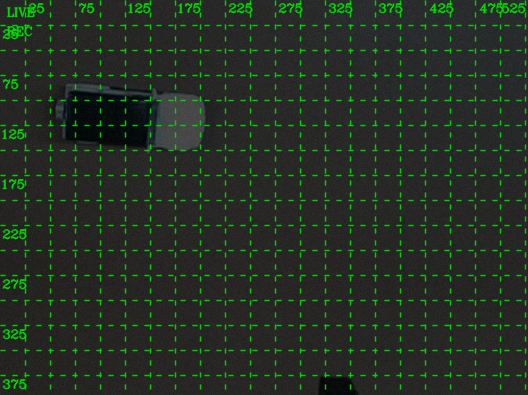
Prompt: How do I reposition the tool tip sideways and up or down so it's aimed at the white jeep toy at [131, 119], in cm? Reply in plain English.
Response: The move is 2.8 cm to the left and 5.6 cm up.

